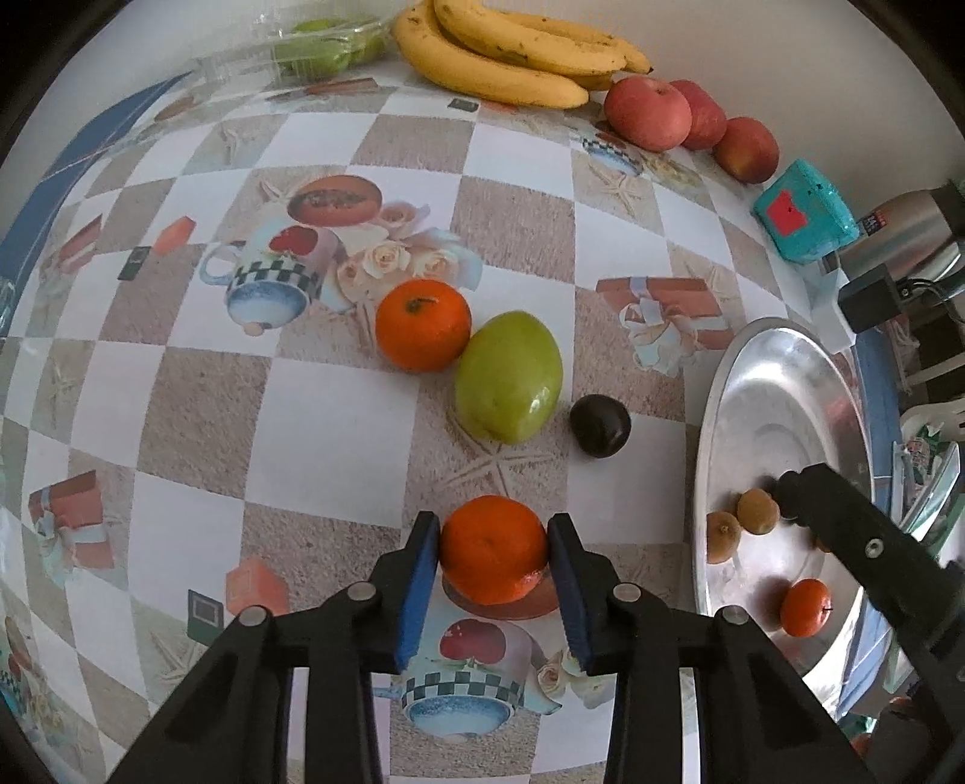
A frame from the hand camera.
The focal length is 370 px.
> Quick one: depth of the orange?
Depth: 10.7 centimetres.
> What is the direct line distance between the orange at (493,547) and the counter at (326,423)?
I get 8.2 centimetres.
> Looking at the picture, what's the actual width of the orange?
My estimate is 3.3 centimetres.
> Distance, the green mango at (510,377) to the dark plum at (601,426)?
Straight line: 4.5 centimetres.
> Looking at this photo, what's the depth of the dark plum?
14.1 centimetres, roughly.
